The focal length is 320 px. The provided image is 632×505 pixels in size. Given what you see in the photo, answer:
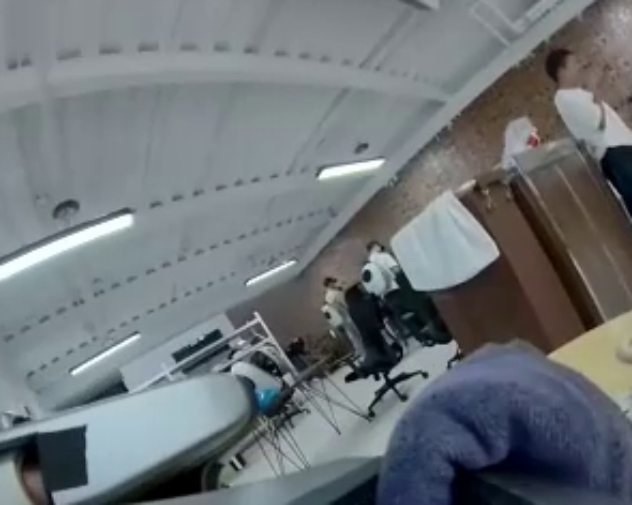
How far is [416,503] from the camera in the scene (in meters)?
0.071

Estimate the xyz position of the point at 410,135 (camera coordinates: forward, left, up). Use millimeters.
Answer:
(4614, -1325, 1785)

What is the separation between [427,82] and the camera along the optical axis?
3.665 m

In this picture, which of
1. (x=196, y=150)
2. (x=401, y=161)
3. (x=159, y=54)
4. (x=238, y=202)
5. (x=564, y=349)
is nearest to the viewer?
(x=564, y=349)

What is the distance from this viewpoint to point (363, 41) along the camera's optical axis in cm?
264.8

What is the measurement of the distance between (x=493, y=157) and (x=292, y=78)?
273.7cm

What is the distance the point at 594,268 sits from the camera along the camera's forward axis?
0.846 meters

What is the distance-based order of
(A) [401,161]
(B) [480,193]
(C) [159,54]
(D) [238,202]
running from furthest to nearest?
(A) [401,161] → (D) [238,202] → (C) [159,54] → (B) [480,193]

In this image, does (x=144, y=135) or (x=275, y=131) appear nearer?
(x=144, y=135)

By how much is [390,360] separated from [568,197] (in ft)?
6.868

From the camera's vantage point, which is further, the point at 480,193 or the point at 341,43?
the point at 341,43

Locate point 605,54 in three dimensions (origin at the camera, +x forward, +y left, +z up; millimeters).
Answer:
(2313, -2857, 2339)

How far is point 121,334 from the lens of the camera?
14.991 feet

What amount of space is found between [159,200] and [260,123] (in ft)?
3.896

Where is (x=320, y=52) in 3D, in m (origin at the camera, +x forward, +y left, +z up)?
(2.571, 0.044, 1.661)

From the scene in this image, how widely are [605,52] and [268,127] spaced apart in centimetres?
362.4

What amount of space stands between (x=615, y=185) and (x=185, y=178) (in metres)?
3.389

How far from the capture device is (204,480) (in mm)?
107

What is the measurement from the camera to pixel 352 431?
2.686 m

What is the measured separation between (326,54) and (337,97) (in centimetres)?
58.3

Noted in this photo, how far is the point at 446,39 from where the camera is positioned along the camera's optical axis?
9.791ft

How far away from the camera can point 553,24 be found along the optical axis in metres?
2.603

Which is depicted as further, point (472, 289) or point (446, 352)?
point (446, 352)
